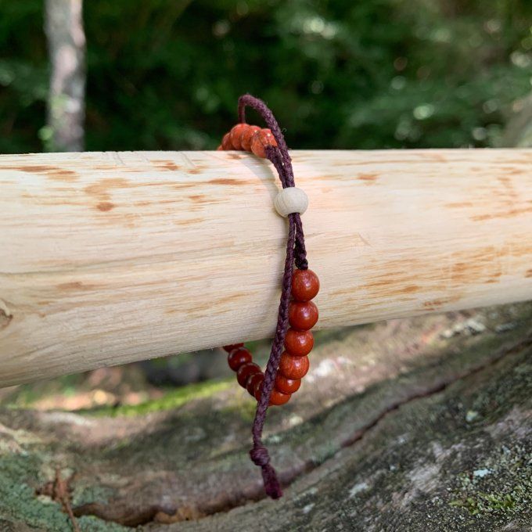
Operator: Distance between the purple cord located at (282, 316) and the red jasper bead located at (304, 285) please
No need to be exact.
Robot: 1 cm
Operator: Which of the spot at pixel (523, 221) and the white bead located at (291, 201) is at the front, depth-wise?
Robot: the white bead located at (291, 201)
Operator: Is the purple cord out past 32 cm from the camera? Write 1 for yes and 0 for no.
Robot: 0
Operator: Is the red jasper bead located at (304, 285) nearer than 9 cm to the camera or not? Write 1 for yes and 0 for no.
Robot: 0
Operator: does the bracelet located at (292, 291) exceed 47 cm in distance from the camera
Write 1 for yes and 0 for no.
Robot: 0
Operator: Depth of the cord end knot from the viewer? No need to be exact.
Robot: 23 cm
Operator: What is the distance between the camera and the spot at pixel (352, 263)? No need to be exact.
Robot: 22 cm
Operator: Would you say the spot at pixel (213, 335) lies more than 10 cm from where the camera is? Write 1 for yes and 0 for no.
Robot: 1
